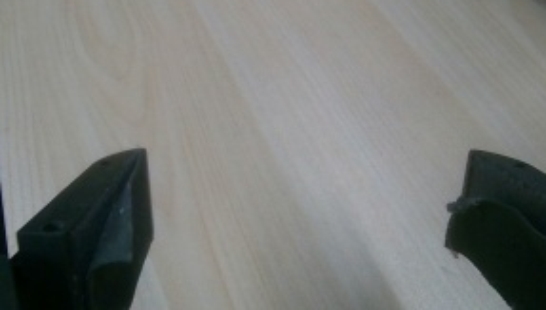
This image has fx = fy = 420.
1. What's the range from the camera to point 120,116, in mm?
About 183 millimeters.
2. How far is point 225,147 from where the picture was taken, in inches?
About 6.7 inches.
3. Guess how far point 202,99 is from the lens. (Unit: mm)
About 184 millimeters.
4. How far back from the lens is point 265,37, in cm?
About 20.0 centimeters.
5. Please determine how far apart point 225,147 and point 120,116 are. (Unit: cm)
About 5.1 centimeters.
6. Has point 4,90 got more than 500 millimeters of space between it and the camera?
Nope.
